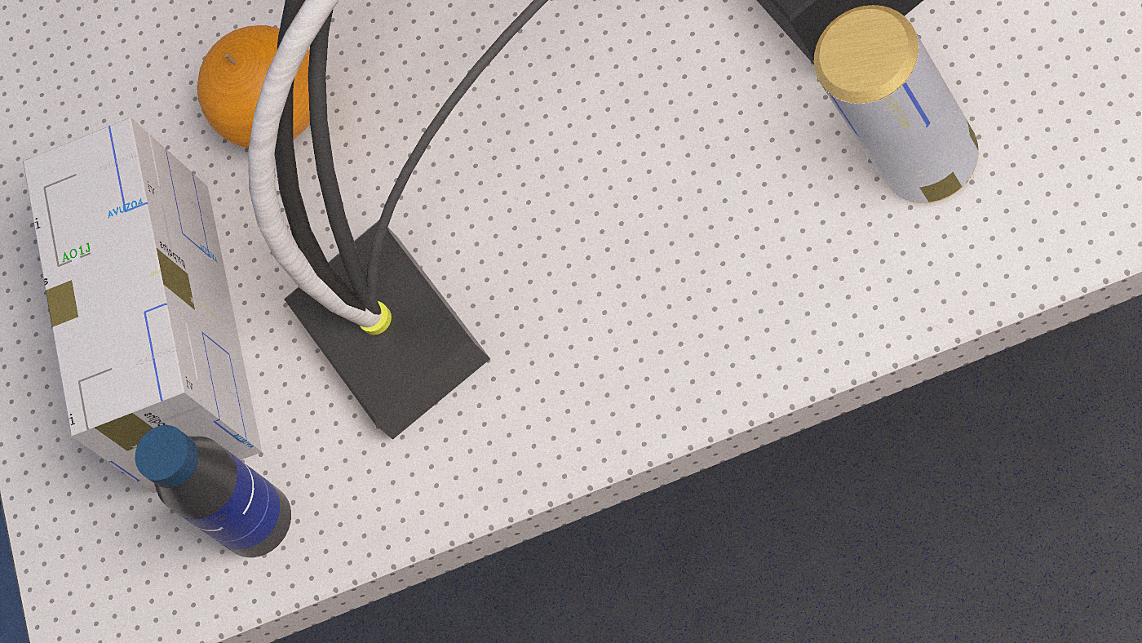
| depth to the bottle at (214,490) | 1.7 meters |
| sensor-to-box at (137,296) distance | 1.8 meters |
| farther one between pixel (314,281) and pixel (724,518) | pixel (724,518) |
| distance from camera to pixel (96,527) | 1.8 meters |
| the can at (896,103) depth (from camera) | 1.6 meters |
